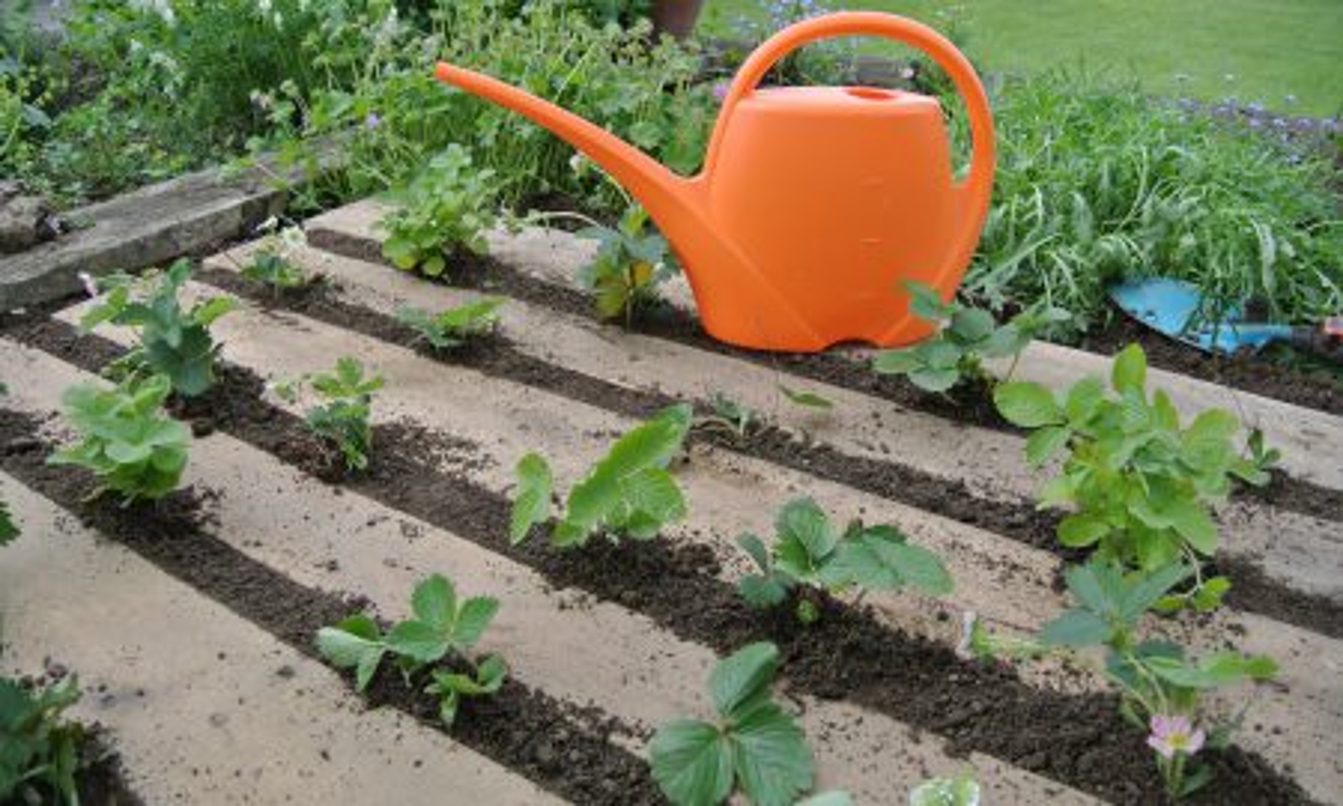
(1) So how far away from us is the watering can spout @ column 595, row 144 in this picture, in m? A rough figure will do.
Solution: 1.6 meters
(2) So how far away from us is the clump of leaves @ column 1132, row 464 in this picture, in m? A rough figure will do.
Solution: 1.3 meters
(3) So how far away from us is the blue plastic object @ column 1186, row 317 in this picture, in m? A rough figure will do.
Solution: 1.8 meters
